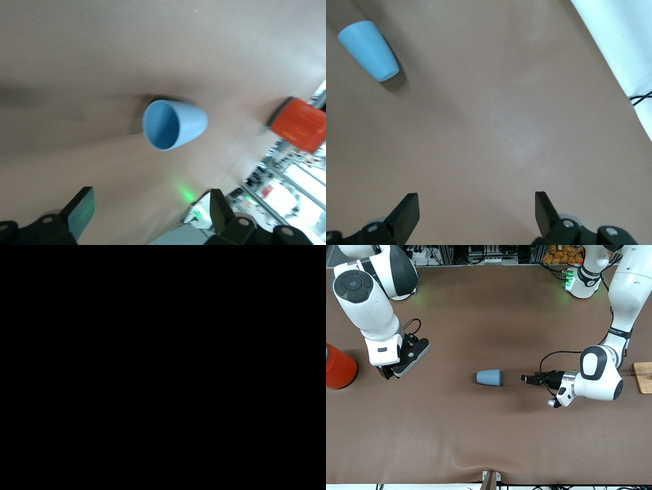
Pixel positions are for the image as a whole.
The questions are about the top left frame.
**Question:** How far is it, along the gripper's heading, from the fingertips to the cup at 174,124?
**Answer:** Around 8.1 in to go.

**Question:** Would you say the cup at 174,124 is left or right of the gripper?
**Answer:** That's right.

